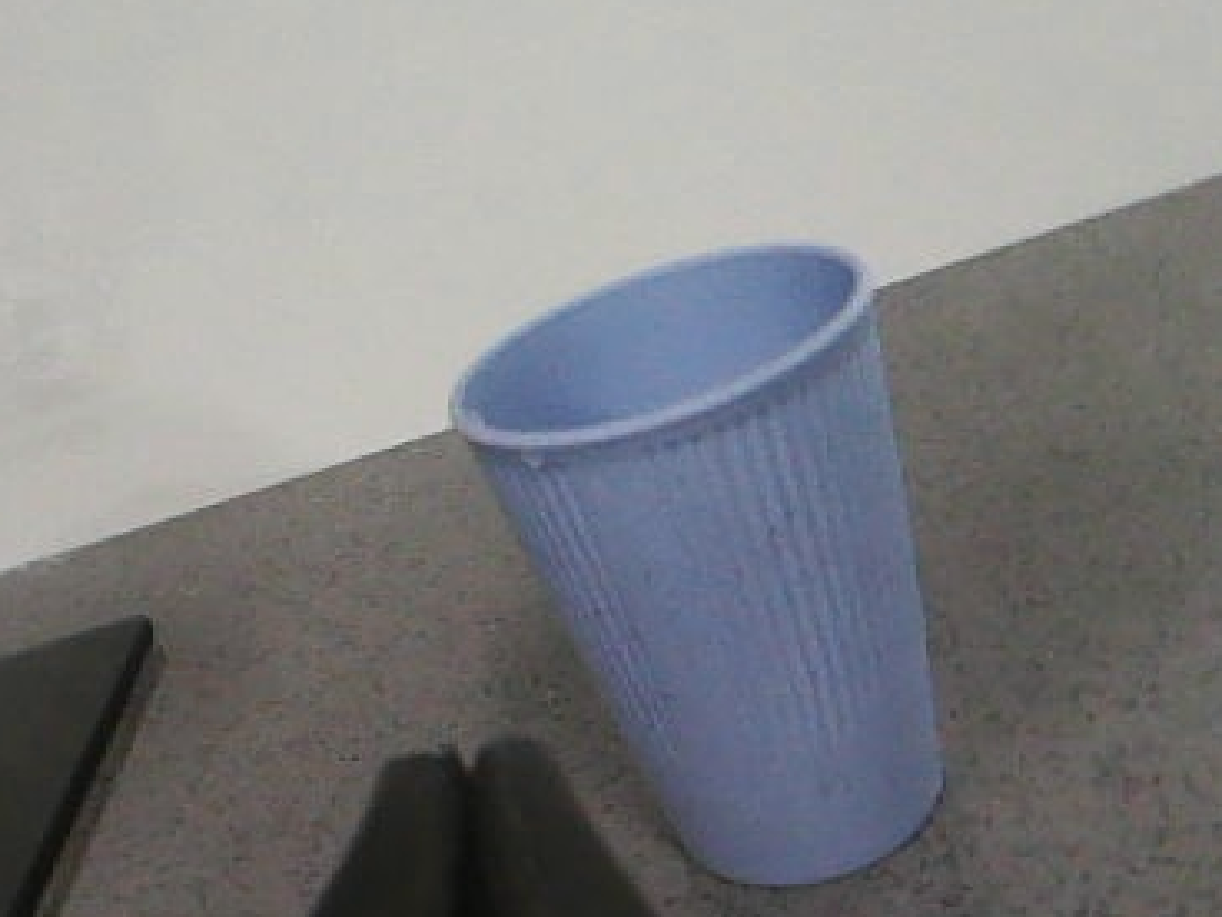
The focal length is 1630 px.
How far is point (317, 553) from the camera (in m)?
0.552
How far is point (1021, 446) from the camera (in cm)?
45.7
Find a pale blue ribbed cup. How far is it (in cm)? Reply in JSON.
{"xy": [718, 563], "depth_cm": 28.1}
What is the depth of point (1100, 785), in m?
0.316
